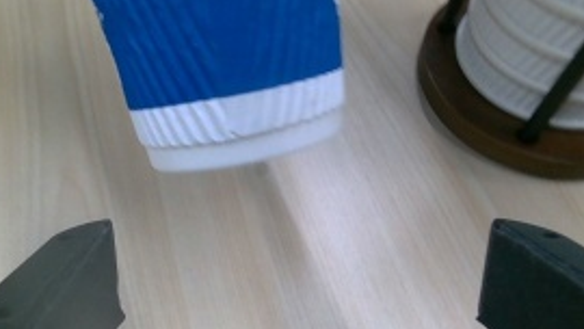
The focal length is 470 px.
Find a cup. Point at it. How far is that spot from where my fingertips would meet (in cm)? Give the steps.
Where the fingertips would meet: at (293, 243), depth ≈ 11.2 cm
Cup: at (221, 27), depth ≈ 10.2 cm
Forward = object depth − fingertip depth = 10.2 − 11.2 = -1.0 cm
Right of the fingertips ≈ -1.6 cm
Down from the fingertips ≈ -4.8 cm
Straight-line distance = √(forward² + right² + down²) = √((-1.0)² + (-1.6)² + (-4.8)²) = 5.2 cm
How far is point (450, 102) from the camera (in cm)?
18.9
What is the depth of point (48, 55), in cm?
23.3
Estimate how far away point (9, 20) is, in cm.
24.7
